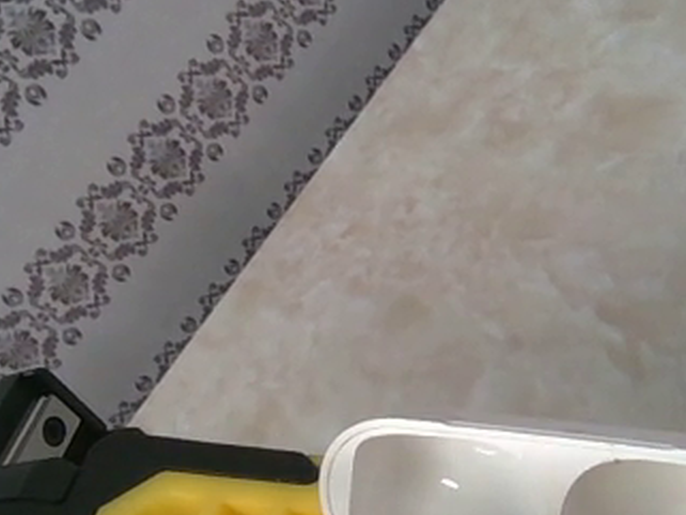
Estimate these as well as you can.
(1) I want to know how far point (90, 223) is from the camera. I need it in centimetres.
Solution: 62 centimetres.
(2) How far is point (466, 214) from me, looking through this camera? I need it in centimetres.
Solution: 53 centimetres.
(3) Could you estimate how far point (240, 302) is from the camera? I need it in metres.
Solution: 0.62 metres.
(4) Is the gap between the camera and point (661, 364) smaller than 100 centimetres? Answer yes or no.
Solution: Yes.
